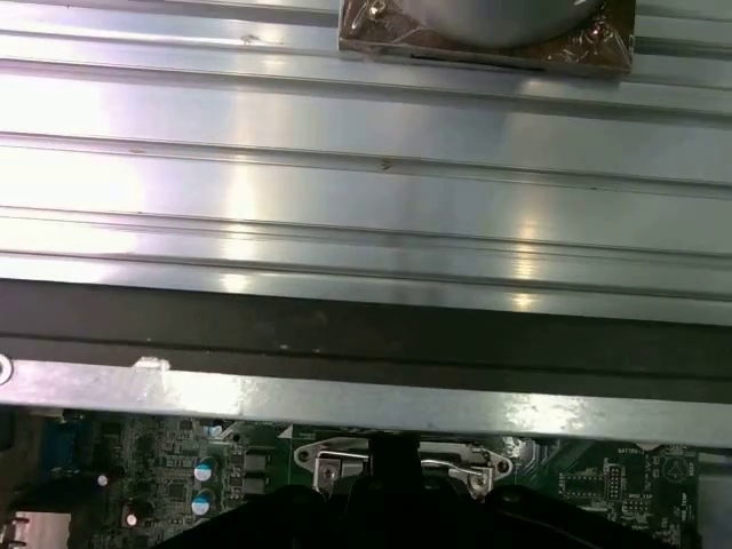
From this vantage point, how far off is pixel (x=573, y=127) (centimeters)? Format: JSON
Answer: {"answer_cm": 24.7}
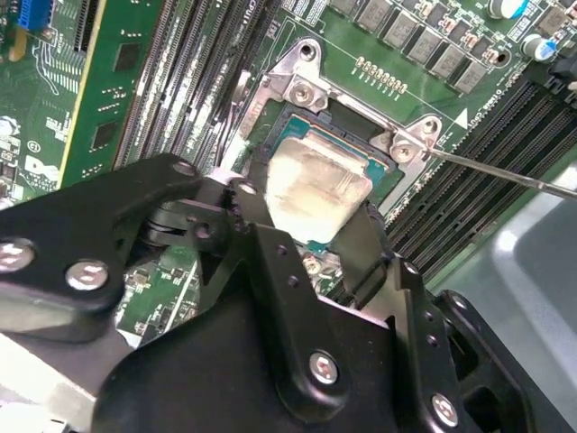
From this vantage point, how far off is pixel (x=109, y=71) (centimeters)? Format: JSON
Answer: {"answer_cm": 10.9}
